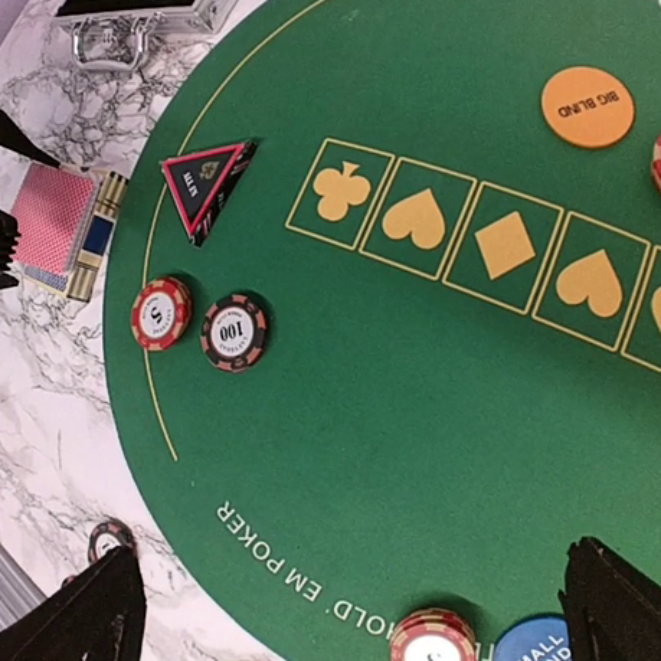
Going by the picture, should the blue disc near (534, 653) be shifted left or right to make it less off-centre?
=> Left
Poking the orange disc near (589, 105) so it moves away from the image's vertical centre line: left or right side?
=> Left
